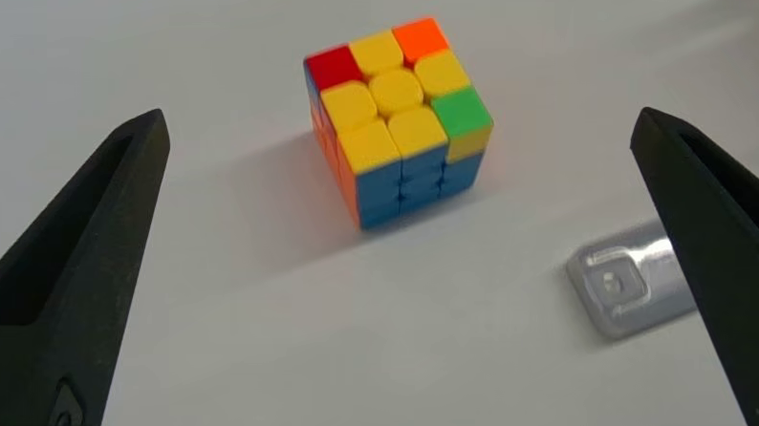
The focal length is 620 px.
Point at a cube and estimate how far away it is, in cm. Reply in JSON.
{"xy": [401, 122], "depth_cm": 22.5}
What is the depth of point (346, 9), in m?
0.326
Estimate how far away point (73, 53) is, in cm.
31.6
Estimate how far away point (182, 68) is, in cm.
31.0
